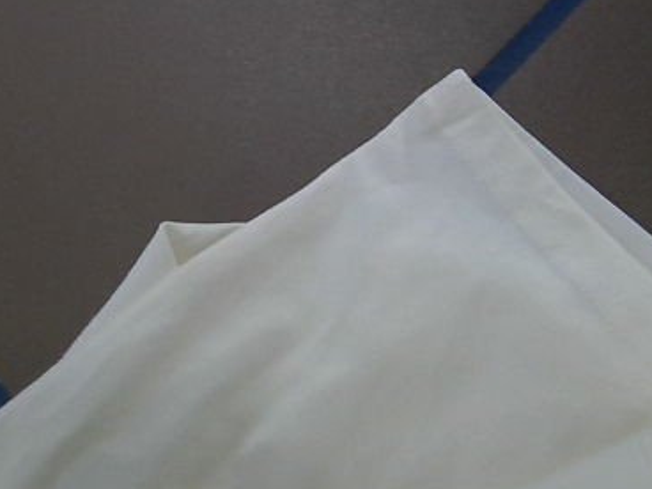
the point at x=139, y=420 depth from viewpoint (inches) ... 10.9
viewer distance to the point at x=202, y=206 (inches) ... 12.0
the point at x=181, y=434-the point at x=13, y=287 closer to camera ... point at x=181, y=434
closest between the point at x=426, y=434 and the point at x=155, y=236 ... point at x=426, y=434
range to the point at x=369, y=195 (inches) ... 11.1
